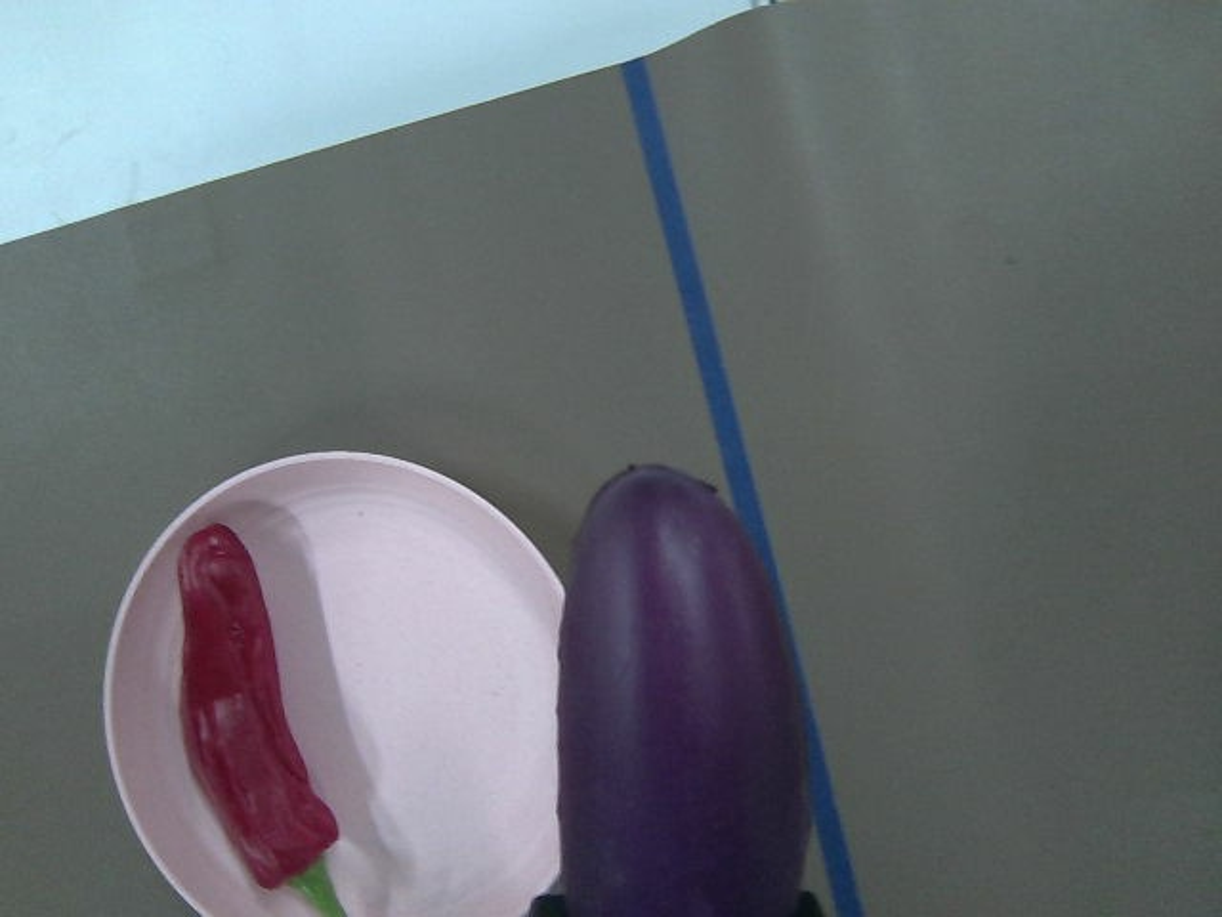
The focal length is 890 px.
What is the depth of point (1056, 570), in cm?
34.0
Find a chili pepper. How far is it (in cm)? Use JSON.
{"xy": [249, 765], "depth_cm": 34.4}
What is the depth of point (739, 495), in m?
0.35
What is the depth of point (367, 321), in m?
0.38
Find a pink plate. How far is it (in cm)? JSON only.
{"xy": [413, 606], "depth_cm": 36.4}
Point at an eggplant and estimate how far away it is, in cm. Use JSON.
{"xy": [680, 807], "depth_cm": 12.8}
